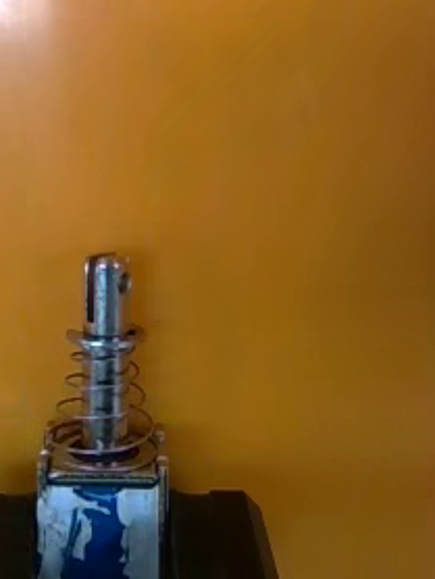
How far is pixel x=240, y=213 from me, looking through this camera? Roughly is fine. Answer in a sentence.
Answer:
That's 0.11 m.
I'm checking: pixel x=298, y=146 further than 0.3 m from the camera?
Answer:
no
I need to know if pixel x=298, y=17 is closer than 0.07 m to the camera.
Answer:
no
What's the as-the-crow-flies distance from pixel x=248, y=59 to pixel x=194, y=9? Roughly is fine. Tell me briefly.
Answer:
Best guess: 0.01 m.
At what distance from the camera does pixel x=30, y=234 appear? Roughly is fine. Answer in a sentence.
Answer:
It's roughly 0.10 m from the lens.
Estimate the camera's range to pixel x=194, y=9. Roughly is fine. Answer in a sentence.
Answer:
I'd say 0.10 m.
